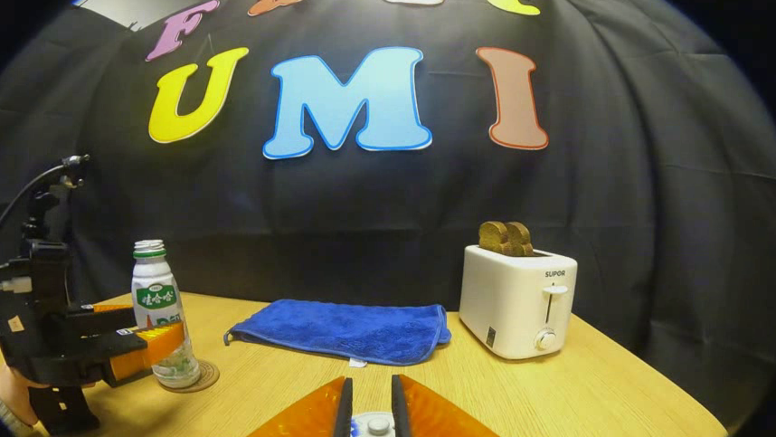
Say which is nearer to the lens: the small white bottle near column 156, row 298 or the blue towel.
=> The small white bottle is the nearer one.
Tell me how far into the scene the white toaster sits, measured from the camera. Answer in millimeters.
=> Looks like 352 mm.
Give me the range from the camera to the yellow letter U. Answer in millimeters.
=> The camera is 571 mm from the yellow letter U.
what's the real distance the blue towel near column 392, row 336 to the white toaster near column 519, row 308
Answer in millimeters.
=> Roughly 194 mm in a straight line.
